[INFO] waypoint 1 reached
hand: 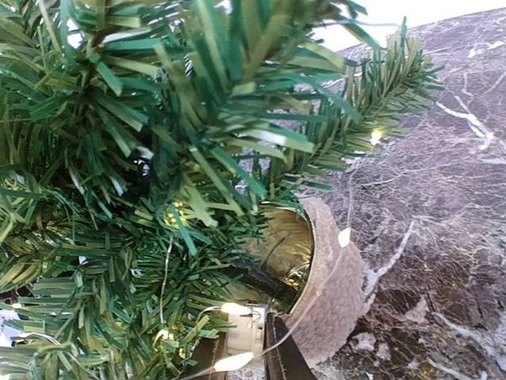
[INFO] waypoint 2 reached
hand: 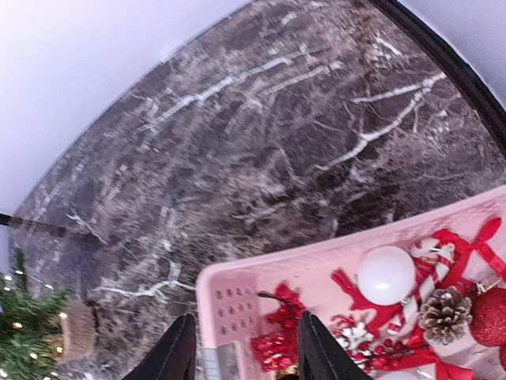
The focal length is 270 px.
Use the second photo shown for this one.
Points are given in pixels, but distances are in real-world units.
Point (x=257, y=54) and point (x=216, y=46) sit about 3.3 inches from each other.
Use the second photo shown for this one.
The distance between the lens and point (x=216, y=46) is 15.2 inches.
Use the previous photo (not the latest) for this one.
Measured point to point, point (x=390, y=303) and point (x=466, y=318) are 1.9 inches apart.
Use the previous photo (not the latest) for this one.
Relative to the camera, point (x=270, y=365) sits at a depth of 2.5 inches.
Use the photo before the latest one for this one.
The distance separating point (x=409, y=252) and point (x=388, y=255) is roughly 0.6 inches.
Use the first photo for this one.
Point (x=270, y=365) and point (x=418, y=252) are 5.0 inches apart.
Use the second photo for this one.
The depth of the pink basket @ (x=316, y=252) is 6.7 inches.
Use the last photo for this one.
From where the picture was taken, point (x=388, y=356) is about 7.0 inches away.
